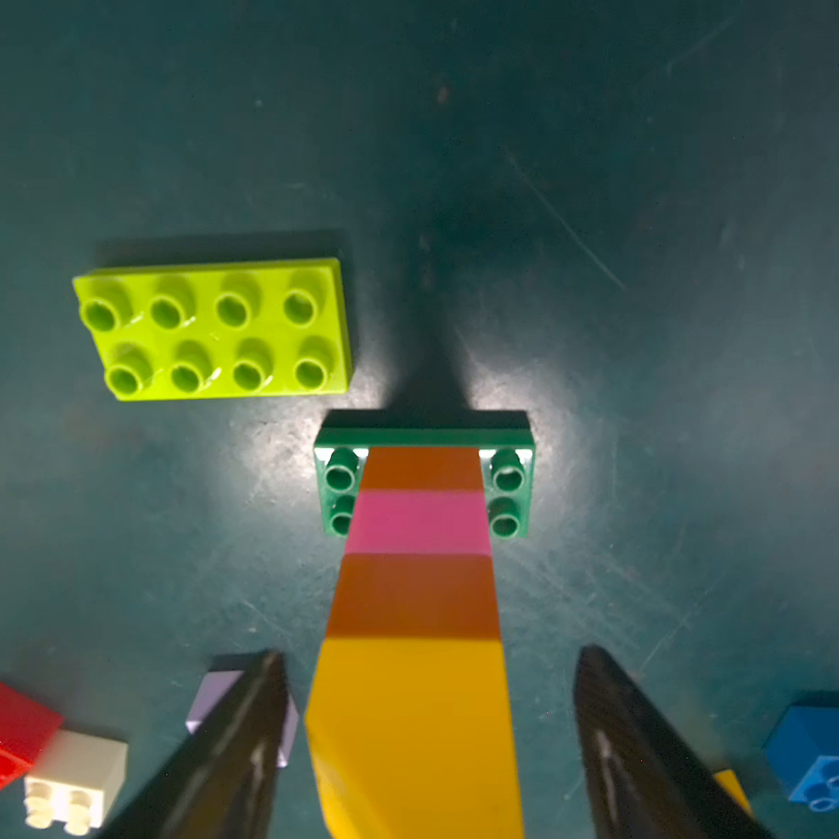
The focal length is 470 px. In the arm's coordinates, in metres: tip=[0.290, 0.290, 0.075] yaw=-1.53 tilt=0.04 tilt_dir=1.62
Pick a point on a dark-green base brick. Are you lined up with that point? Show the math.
Dark-green base brick: at (340, 472)
Going straight down, the gripper lands at: (429, 486)
Gap right in the image ≈ -0.026 m
Gap up in the image ≈ 0.011 m
Image right, in the arm's axes = (cos(yaw), sin(yaw)) = (cos(-1.53), sin(-1.53)) = (0.041, -0.999)
Image up, in the arm's axes = (-sin(yaw), cos(yaw)) = (0.999, 0.041)
Move = gap right × image right + gap up × image up = -0.026 × (0.041, -0.999) + 0.011 × (0.999, 0.041) = (0.010, 0.026) m
Goal = tip + move = (0.290, 0.290) + (0.010, 0.026) = (0.300, 0.316) m
Distance to move = √(0.010² + 0.026²) = 0.028 m
Lined up (within 0.02 m)? 0.028 ≥ 0.02, so no
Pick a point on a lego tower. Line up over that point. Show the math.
Lego tower: at (413, 581)
Going straight down, the gripper lands at: (429, 486)
Gap right in the image ≈ -0.001 m
Gap up in the image ≈ 0.021 m (as if seen from straight overhead; perspective puts the point's pixel below the landing spot)
Image right, in the arm's axes = (cos(yaw), sin(yaw)) = (cos(-1.53), sin(-1.53)) = (0.041, -0.999)
Image up, in the arm's axes = (-sin(yaw), cos(yaw)) = (0.999, 0.041)
Move = gap right × image right + gap up × image up = -0.001 × (0.041, -0.999) + 0.021 × (0.999, 0.041) = (0.021, 0.002) m
Goal = tip + move = (0.290, 0.290) + (0.021, 0.002) = (0.311, 0.292) m
Distance to move = √(0.021² + 0.002²) = 0.021 m
Lined up already (within 0.02 m)? 0.021 ≥ 0.02, so no
